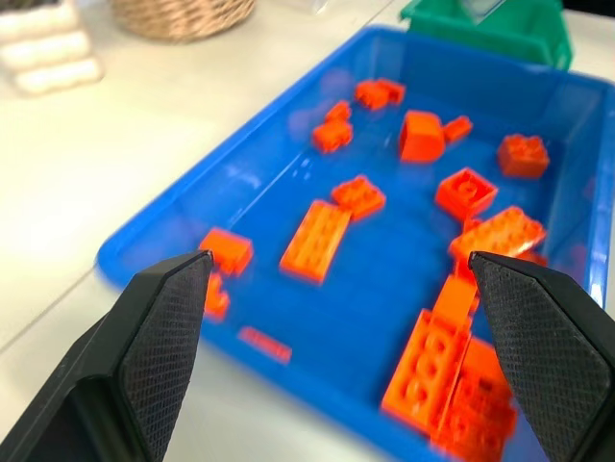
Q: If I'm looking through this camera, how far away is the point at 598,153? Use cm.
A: 25.2 cm.
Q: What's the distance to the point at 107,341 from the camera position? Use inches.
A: 2.4 in.
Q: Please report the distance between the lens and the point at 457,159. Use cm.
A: 32.7 cm.
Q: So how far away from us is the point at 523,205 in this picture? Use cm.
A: 29.2 cm.
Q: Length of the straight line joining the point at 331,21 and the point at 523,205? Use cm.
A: 38.1 cm.
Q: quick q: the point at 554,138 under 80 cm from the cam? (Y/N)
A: Y.
